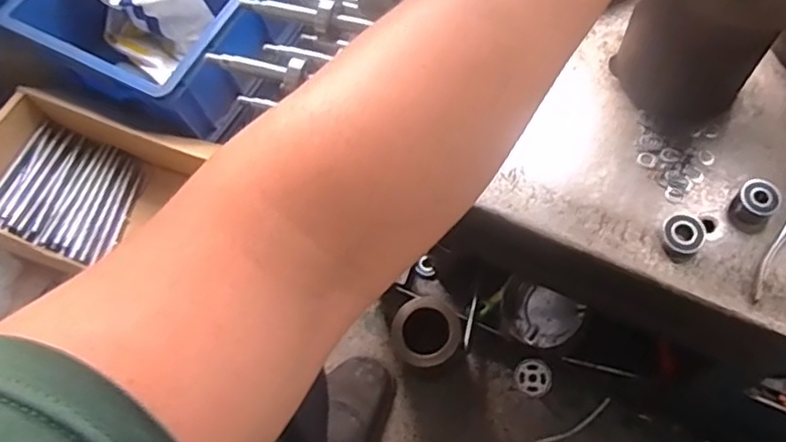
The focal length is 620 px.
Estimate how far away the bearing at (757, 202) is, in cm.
51.2
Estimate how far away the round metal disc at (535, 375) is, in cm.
89.1
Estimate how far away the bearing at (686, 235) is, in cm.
50.8
